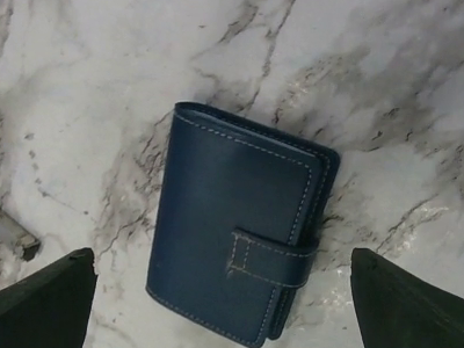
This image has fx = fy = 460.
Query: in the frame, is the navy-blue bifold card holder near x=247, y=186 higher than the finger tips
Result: yes
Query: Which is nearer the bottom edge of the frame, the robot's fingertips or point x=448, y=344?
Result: point x=448, y=344
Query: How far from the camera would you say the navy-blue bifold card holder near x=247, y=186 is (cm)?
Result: 19
